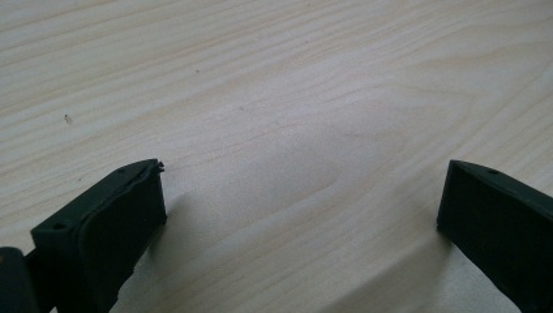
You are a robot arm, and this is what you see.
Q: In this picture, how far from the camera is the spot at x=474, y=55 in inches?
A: 5.1 in
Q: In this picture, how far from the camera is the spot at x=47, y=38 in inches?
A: 5.3 in
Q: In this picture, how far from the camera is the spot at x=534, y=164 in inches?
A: 4.2 in
